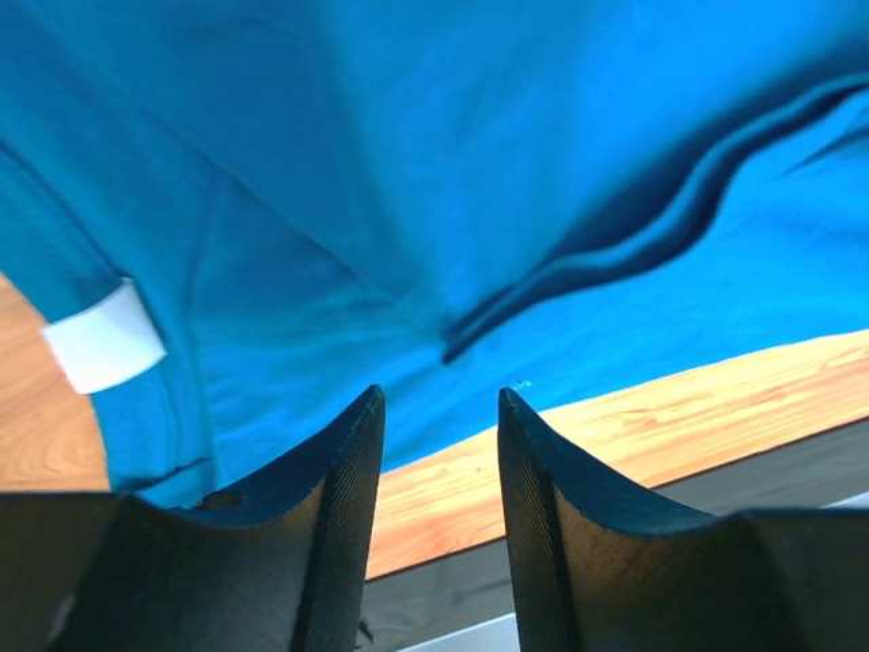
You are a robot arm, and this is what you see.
my fingertips and the white label at (103, 345), less than 200 millimetres apart? (Y/N)
Answer: Y
Does the teal cloth at (441, 203) lie closer than 100 millimetres to the tips of the claw? (Y/N)
Answer: Y
